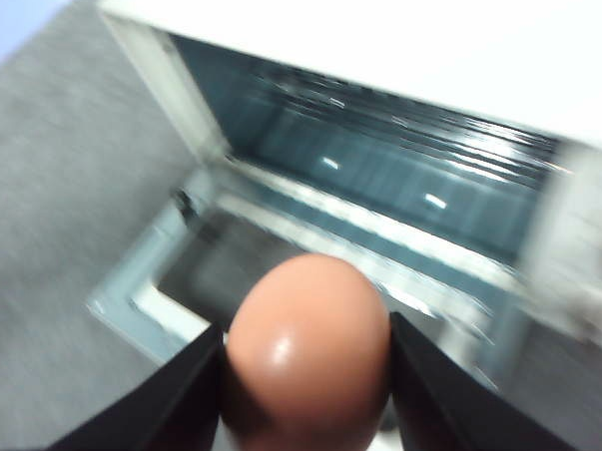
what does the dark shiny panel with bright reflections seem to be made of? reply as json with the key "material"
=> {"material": "glass"}
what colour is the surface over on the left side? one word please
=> grey
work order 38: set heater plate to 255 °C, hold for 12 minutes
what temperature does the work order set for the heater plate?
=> the heater plate is set to 255 °c.
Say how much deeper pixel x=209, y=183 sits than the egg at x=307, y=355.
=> 0.38 m
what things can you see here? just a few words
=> a brown egg, dark gripper fingers, a blurry white appliance
